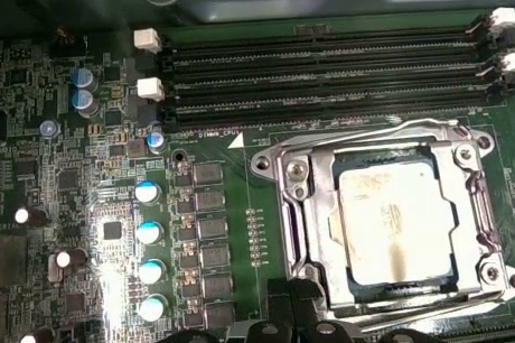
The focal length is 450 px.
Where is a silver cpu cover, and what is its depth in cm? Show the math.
Location: (387, 216)
Opposite edges: (284, 238), (491, 210)
Size in the image = sqrt((491 - 284)**2 + (238 - 210)**2) = 209 px
Actual size ~ 8.2 cm
Depth = focal length * actual size / size in the image = 450 * 8.2 / 209 = 17.7 cm
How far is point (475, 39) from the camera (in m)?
0.193
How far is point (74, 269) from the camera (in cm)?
16.2
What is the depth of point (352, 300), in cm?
16.1
